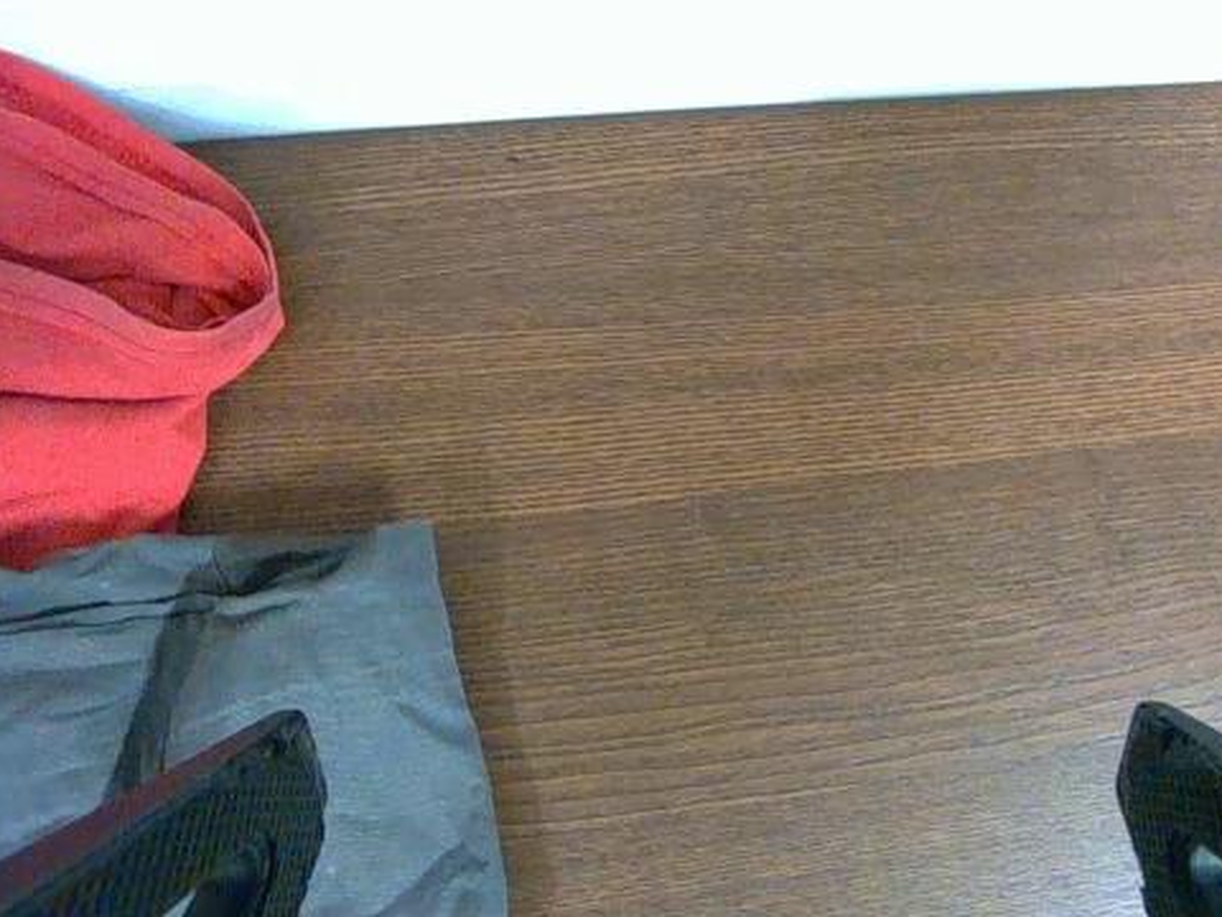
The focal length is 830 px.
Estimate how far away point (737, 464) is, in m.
0.296
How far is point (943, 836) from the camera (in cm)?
28.1
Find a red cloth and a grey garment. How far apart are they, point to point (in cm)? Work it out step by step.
Red cloth: at (95, 281), depth ≈ 25.6 cm
Grey garment: at (299, 620), depth ≈ 23.0 cm
Offset in the image plane ≈ 12.8 cm
Depth offset = 25.6 - 23.0 = 2.6 cm
Distance = √(offset in the image plane² + depth offset²) = √(12.8² + 2.6²) = 13.1 cm
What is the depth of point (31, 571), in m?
0.238
